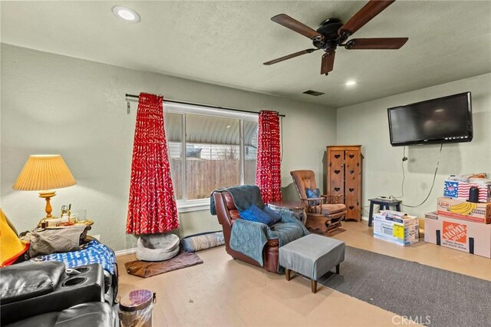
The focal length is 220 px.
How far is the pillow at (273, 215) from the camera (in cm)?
303.7
